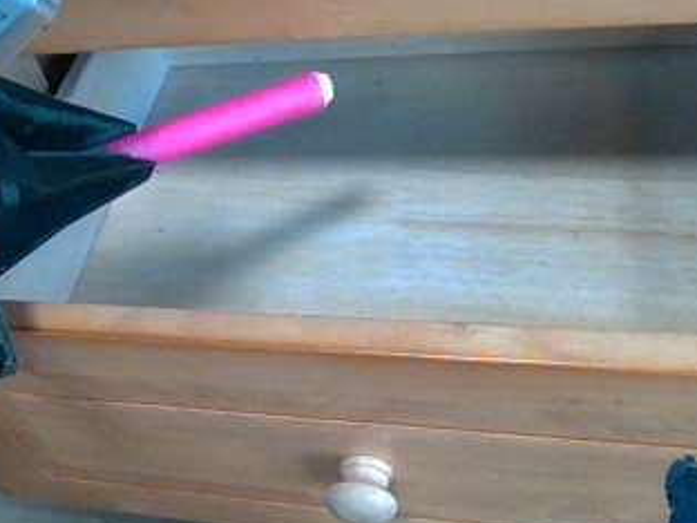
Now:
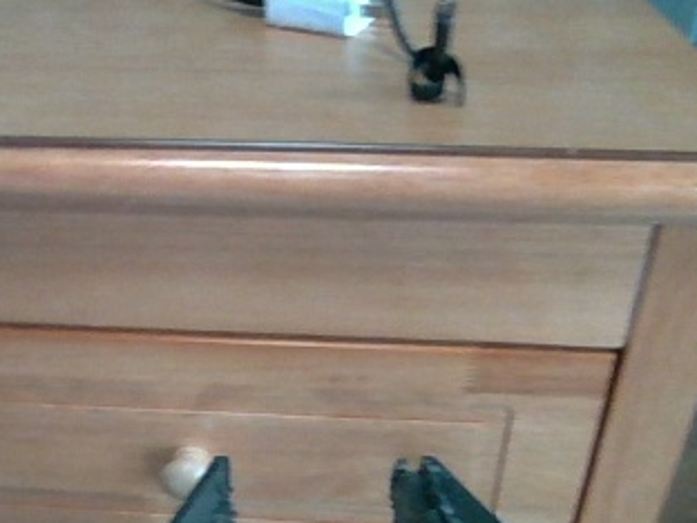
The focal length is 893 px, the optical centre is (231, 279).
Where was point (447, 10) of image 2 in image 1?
out of view
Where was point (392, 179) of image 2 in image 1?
out of view
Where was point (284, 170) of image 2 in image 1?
out of view
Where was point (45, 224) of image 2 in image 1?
out of view
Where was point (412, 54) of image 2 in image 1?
out of view
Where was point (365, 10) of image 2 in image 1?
out of view
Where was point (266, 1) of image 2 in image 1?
out of view
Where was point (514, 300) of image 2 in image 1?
out of view
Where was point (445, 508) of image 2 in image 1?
on the gripper
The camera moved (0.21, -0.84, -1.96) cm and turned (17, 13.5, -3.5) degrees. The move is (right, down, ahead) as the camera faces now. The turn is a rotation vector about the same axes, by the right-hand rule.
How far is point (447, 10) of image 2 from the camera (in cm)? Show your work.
In image 1: out of view, so can't triangulate
Depth by eye: about 34.6 cm
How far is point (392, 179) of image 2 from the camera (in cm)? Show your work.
In image 1: out of view, so can't triangulate
Depth by eye: about 33.1 cm
